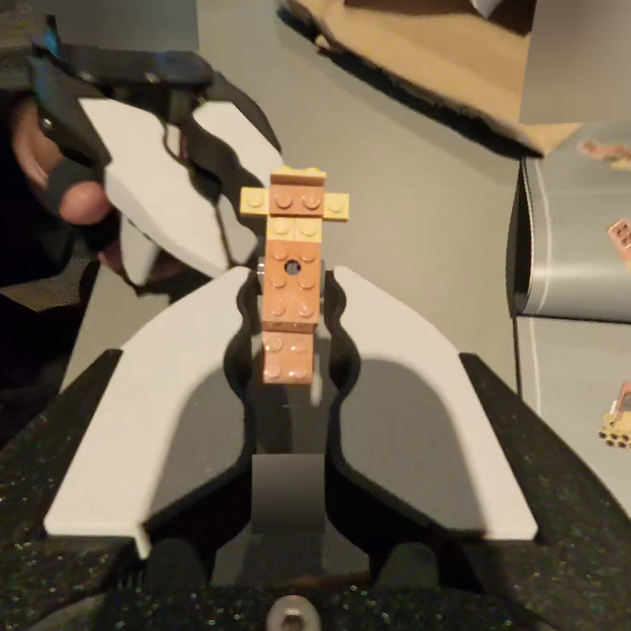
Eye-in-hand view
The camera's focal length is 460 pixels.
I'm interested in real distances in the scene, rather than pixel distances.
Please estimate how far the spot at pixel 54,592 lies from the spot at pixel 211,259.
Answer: 114 millimetres
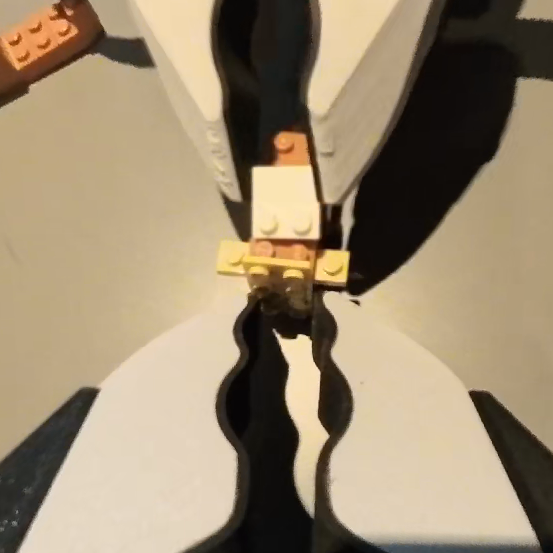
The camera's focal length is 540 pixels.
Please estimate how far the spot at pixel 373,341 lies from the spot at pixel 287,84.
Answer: 107 millimetres
